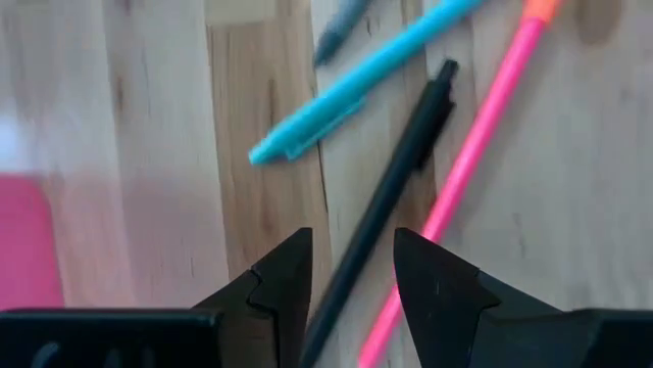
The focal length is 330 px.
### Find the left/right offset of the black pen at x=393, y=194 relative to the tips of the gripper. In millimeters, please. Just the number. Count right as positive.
+15

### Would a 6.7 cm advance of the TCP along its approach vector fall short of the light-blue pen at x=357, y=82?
No.

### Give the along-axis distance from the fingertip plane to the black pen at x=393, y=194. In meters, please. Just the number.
0.024

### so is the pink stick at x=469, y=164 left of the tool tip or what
No.

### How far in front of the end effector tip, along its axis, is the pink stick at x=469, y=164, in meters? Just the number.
0.025

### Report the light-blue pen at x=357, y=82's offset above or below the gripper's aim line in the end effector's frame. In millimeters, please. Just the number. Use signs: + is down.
-50

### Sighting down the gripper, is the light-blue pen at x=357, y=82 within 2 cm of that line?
No.

